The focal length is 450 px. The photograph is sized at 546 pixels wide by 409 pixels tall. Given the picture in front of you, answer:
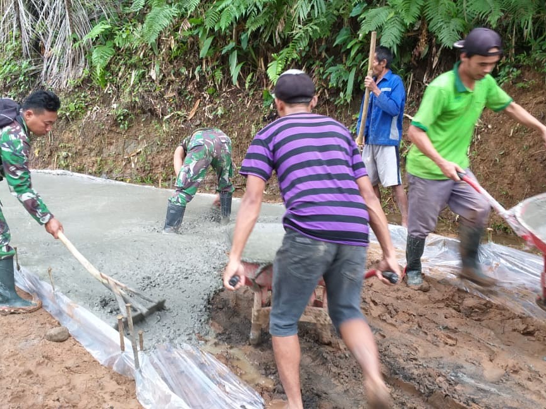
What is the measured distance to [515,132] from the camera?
4773 mm

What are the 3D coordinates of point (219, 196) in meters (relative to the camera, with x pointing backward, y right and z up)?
(-4.57, -0.54, 0.08)

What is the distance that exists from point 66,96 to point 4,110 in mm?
6102

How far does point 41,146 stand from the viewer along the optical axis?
7.98 m

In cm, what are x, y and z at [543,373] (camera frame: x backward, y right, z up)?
(-225, 130, -82)

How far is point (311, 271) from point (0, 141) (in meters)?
1.95

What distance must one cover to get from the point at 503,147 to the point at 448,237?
5.06ft

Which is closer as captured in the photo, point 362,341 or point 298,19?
point 362,341

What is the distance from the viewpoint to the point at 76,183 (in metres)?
6.05

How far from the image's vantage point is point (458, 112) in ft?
8.89

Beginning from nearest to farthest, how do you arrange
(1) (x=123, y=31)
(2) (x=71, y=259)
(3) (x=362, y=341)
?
(3) (x=362, y=341)
(2) (x=71, y=259)
(1) (x=123, y=31)

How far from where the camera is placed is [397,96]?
156 inches

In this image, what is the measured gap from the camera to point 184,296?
290 cm

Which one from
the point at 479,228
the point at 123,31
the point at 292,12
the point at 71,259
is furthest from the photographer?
the point at 123,31

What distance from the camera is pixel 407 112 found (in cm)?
549

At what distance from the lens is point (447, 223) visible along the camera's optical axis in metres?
4.77

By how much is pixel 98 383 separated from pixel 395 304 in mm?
1818

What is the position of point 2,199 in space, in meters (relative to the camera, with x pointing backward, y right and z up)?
(-5.02, -3.07, 0.06)

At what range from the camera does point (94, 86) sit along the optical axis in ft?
26.2

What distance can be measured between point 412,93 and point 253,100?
223cm

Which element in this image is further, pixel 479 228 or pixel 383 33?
pixel 383 33

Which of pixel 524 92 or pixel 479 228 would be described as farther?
pixel 524 92

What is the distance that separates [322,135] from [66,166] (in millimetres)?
6836
